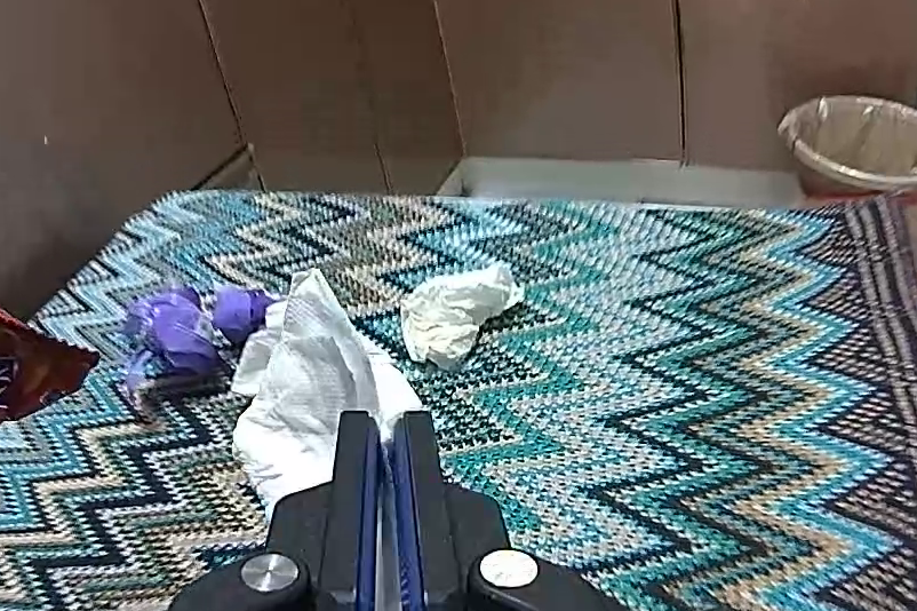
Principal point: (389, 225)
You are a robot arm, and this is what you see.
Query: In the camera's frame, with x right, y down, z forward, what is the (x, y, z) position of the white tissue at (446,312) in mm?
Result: [35, 31, 377]
